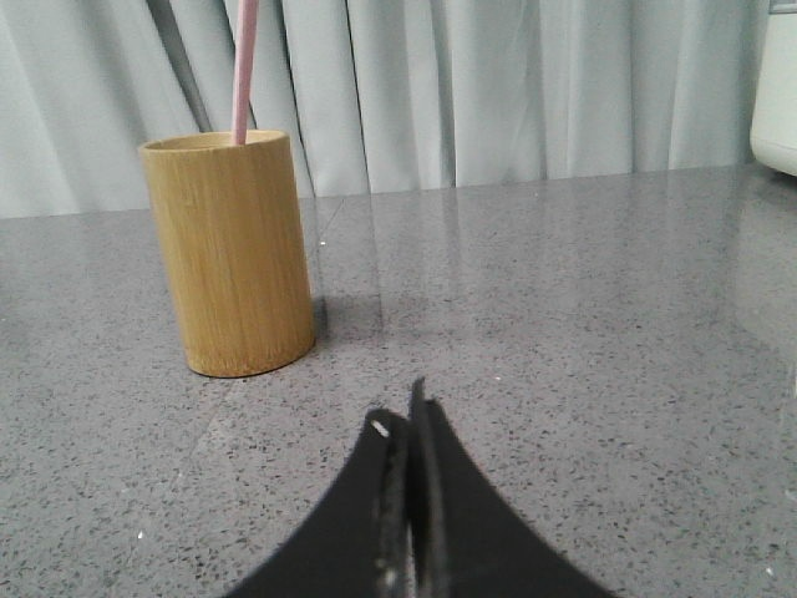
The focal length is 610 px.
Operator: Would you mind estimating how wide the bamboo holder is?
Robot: 3.0 inches
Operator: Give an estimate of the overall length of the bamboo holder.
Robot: 5.8 inches
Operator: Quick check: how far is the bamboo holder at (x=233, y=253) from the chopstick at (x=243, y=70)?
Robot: 3.7 inches
